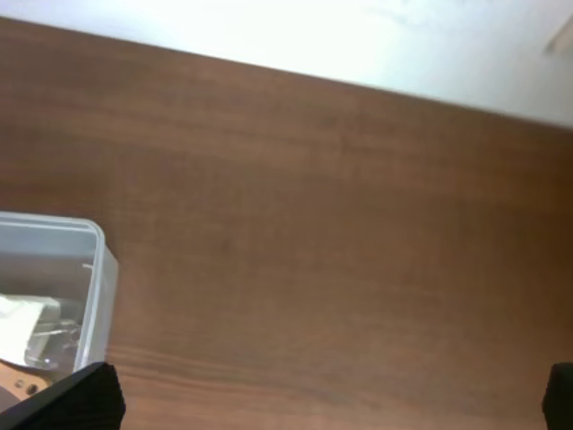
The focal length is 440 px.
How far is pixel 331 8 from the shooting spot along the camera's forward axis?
20.40 inches

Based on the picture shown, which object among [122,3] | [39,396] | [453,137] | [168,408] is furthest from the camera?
[453,137]

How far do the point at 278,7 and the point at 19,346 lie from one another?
1.487 feet

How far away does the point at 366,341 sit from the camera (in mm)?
501

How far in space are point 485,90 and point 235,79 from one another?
351mm

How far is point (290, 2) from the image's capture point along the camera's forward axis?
1.707 feet

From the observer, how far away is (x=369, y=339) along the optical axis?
50.2 centimetres

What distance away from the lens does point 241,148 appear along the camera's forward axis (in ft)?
1.890

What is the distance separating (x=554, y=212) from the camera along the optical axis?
588 millimetres

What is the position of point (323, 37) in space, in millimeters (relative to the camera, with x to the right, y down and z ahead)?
(48, -226, 563)

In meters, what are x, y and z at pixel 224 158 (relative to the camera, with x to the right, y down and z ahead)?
(-0.077, -0.072, 0.569)

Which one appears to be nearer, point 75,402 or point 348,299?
point 75,402

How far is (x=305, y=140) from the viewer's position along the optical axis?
0.589 m

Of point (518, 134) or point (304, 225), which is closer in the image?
point (304, 225)

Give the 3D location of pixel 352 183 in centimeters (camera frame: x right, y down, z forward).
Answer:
(8.8, -4.1, 57.3)

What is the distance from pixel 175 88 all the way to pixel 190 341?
0.326 meters

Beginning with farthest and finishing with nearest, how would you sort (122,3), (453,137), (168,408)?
(453,137)
(122,3)
(168,408)

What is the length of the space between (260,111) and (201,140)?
8.9 centimetres

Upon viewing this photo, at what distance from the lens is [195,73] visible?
2.003ft

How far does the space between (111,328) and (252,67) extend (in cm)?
38.2

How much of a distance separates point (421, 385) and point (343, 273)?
15.8 cm

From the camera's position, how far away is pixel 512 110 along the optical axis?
0.631 m

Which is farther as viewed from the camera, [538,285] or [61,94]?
[61,94]
